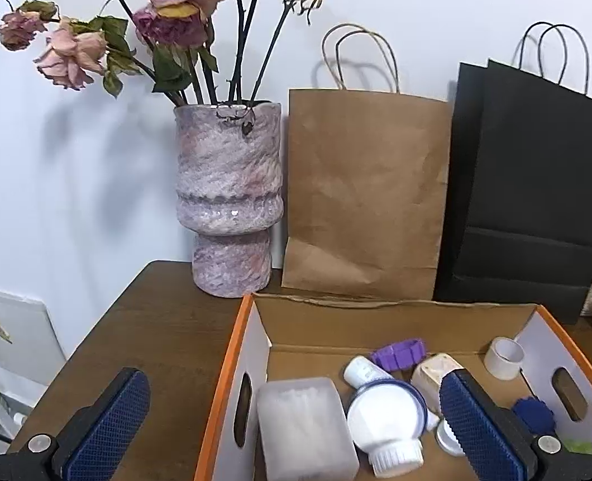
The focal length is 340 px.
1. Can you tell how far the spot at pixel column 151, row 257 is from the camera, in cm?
54.3 cm.
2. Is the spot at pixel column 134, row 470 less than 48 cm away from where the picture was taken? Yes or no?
Yes.
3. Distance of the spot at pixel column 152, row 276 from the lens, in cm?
46.9 cm.
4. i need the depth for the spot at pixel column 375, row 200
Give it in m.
0.409 m.
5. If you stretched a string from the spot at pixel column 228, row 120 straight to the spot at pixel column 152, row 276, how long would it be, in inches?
10.3 in.
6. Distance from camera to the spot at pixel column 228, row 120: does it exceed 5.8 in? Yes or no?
Yes.
